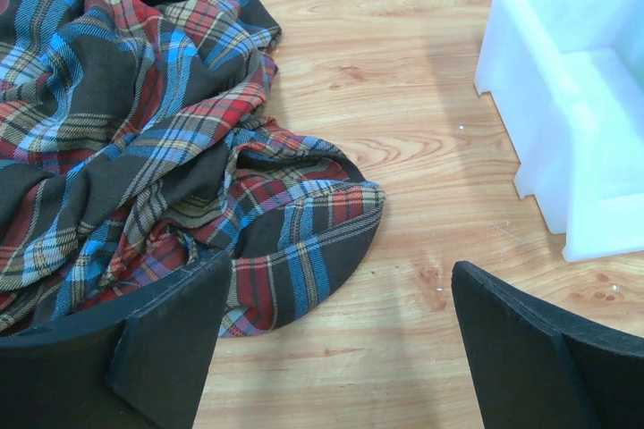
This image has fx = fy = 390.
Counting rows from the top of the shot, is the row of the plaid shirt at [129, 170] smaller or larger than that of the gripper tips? smaller
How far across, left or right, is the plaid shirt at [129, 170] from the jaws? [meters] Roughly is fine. left 0.10 metres
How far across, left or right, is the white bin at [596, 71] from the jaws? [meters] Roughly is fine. right 0.18 metres
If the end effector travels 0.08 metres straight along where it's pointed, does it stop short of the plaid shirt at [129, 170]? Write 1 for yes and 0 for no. 0
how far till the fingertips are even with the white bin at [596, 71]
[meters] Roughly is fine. 0.18 metres
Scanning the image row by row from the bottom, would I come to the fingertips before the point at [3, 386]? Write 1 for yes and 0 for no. 0
